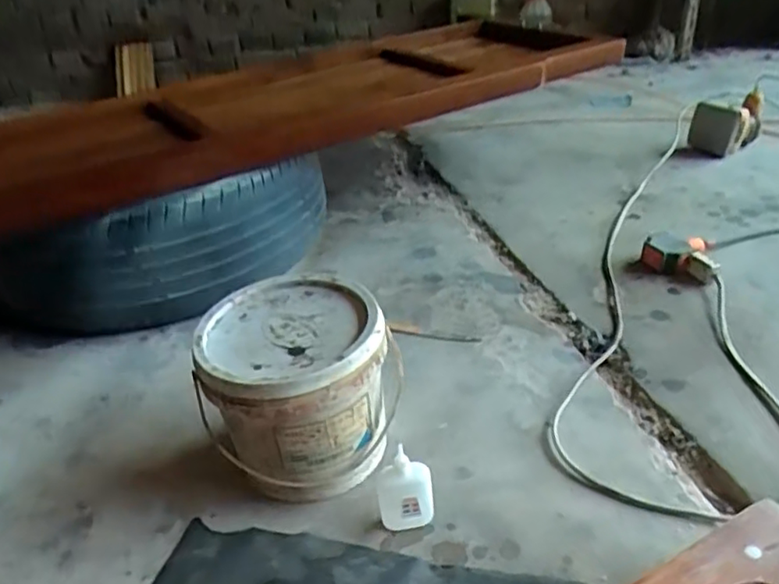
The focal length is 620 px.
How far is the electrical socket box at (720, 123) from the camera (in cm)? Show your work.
Edge pixels: (689, 125), (761, 125)
Actual size ~ 15.6 cm
Apparent size = 761 - 689 = 72 px
Depth = focal length * actual size / apparent size = 620 * 15.6 / 72 = 134.3 cm
